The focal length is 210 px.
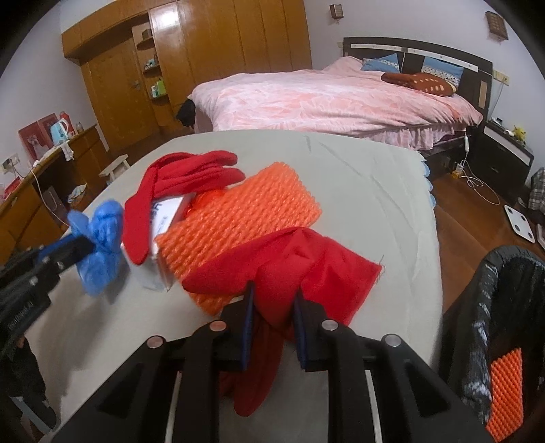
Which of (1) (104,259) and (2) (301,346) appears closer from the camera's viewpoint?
(2) (301,346)

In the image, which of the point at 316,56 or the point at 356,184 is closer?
the point at 356,184

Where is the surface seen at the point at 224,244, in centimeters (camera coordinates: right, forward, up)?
(-3.3, 14.1, -0.8)

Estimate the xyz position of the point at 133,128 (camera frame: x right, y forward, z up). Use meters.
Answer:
(-2.318, 2.593, 1.734)

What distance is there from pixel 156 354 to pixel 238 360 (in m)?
0.030

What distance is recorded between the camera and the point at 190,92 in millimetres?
2294

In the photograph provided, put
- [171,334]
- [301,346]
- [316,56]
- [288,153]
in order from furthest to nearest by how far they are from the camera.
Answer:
1. [316,56]
2. [288,153]
3. [171,334]
4. [301,346]

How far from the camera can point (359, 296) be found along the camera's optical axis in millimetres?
121

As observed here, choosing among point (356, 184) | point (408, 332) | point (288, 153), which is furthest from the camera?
point (288, 153)

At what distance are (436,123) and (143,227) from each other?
119.9 cm

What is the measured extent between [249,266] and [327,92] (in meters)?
0.725

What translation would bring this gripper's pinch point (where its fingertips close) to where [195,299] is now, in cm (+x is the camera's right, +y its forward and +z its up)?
(-5.5, 0.3, -1.0)

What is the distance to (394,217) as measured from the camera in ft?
0.594

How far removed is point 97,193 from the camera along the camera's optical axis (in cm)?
131.5

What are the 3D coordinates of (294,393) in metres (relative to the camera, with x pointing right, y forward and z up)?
(0.013, 0.096, -0.095)

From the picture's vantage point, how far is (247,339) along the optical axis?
0.074 metres

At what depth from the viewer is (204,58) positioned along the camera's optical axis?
202.6 cm

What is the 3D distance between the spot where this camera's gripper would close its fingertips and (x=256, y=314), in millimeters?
27

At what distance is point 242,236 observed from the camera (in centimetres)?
14.7

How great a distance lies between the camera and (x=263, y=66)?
2.458 m

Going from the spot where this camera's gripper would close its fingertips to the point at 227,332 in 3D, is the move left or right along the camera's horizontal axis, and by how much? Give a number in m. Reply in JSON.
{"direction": "left", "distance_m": 0.019}

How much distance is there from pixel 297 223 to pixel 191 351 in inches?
5.16

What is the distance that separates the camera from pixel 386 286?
5.32 inches

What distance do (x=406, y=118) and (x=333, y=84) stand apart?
36.4 centimetres

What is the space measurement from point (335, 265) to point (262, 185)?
3.35 inches

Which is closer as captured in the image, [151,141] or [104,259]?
[104,259]

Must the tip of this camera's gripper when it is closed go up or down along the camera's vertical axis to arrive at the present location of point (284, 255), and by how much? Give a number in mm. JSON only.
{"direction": "up", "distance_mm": 24}
